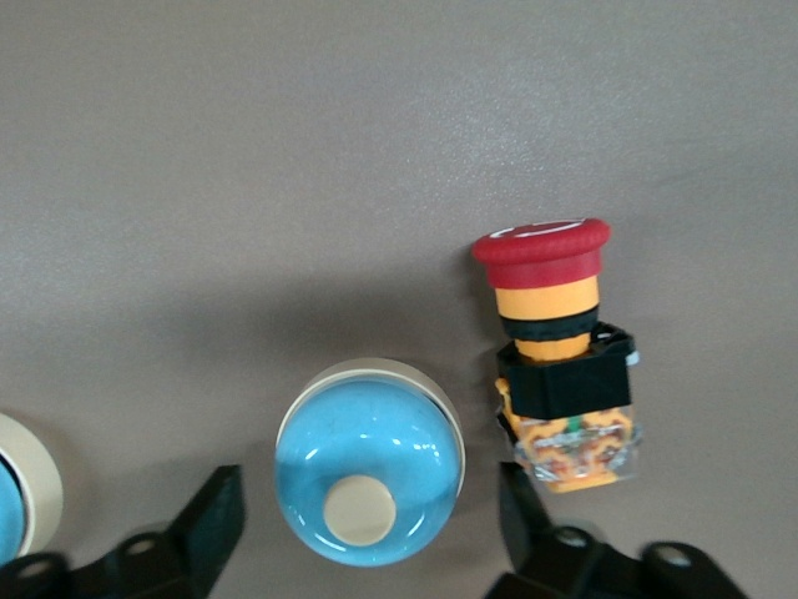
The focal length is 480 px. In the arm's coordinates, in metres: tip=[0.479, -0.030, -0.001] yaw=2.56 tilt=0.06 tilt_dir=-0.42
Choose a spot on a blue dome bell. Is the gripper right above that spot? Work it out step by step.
Blue dome bell: pixel (370, 461)
Where the gripper would land: (369, 477)
Error right in the image ≈ 0.004 m
Error up in the image ≈ 0.021 m
Image right, in the arm's axes = (cos(yaw), sin(yaw)) = (cos(2.56), sin(2.56)) = (-0.836, 0.549)
Image up, in the arm's axes = (-sin(yaw), cos(yaw)) = (-0.549, -0.836)
Move = error right × image right + error up × image up = 0.004 × (-0.836, 0.549) + 0.021 × (-0.549, -0.836) = (-0.015, -0.015) m
New position = tip + move = (0.479, -0.030) + (-0.015, -0.015) = (0.464, -0.045) m
Length of the move = √((-0.015)² + (-0.015)²) = 0.021 m
Lined up (within 0.02 m)? 0.021 ≥ 0.02, so no
